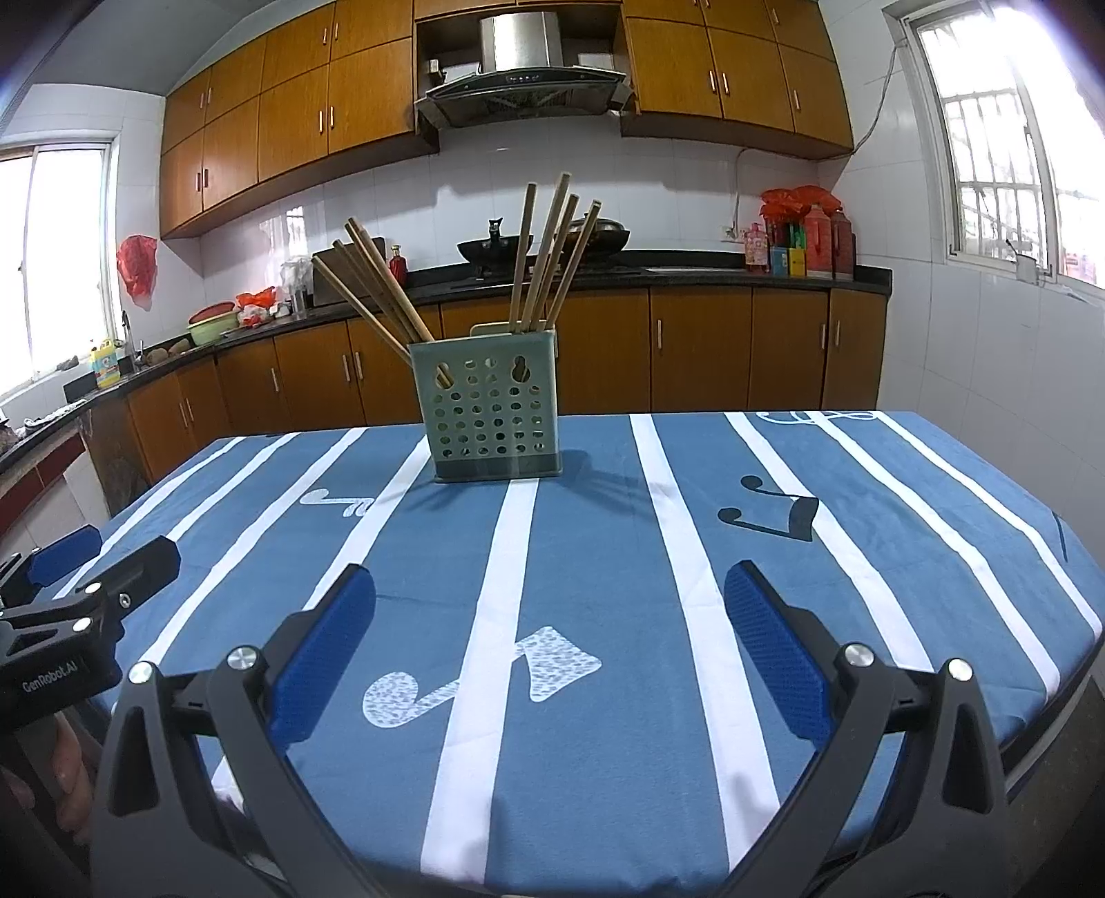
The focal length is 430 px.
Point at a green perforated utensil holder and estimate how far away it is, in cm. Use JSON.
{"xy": [492, 425], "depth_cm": 39.8}
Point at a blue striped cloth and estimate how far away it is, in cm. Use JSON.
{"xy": [550, 709], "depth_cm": 19.1}
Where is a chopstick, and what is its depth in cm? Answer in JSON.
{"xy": [519, 272], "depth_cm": 31.5}
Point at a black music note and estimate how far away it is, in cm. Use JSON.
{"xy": [800, 522], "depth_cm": 31.2}
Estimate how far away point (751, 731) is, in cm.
16.1
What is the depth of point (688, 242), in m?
1.85
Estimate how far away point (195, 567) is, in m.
0.29
